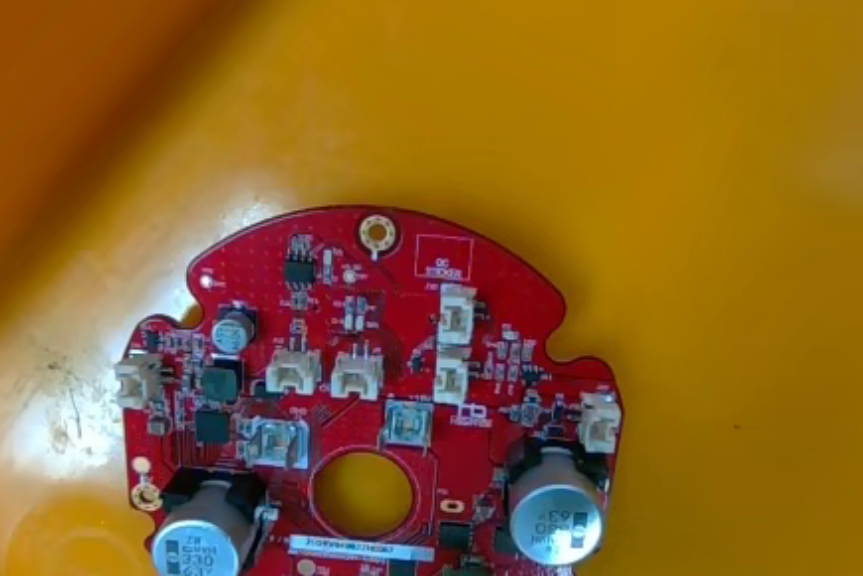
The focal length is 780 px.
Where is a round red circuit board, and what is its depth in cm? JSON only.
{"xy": [369, 432], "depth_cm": 14.3}
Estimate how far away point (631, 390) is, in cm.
15.0
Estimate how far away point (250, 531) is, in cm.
14.1
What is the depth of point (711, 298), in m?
0.146
